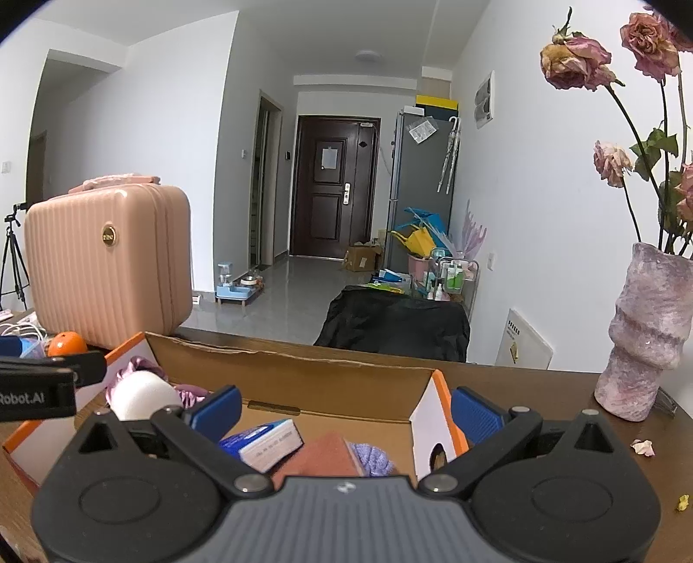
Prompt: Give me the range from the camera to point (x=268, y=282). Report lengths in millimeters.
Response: Roughly 3437mm.

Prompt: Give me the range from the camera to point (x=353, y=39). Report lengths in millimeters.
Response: Roughly 2394mm.

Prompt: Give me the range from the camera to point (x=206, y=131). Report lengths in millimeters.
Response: Roughly 2141mm.

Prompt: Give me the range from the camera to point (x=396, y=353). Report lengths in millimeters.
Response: Roughly 1087mm.

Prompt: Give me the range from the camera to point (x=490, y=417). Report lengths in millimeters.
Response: Roughly 100mm.

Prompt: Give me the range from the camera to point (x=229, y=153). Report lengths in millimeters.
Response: Roughly 2437mm.

